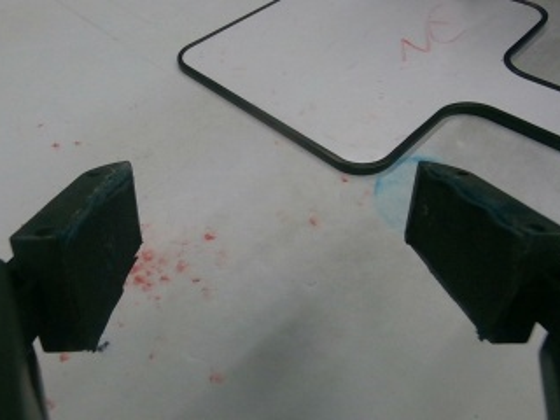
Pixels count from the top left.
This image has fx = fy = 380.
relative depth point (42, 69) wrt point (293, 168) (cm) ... 6.0
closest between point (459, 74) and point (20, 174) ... point (20, 174)
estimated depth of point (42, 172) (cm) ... 18.9
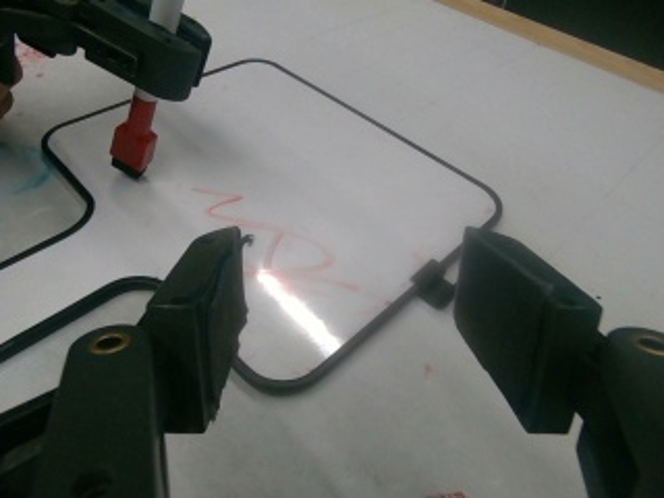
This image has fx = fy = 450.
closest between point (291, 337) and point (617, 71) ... point (291, 337)
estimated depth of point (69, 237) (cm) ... 19.2
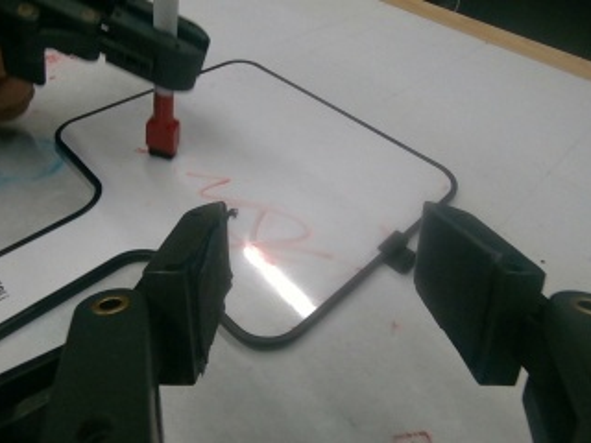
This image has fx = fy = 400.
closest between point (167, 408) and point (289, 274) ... point (167, 408)
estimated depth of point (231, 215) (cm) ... 20.7
